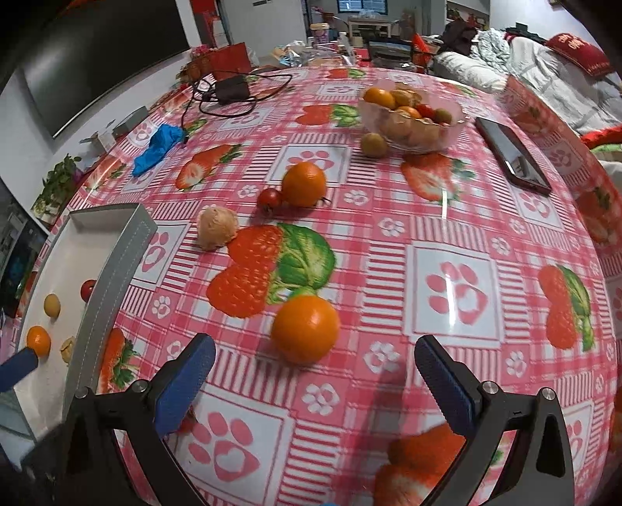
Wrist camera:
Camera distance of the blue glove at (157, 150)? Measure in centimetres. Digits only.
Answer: 28.1
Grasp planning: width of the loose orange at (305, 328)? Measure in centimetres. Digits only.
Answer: 3.2
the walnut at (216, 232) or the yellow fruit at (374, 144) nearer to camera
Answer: walnut
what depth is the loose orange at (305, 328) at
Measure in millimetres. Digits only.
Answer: 108
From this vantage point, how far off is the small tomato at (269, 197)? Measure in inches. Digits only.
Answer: 6.8
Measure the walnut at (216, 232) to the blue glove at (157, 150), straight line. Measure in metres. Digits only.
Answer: 0.258
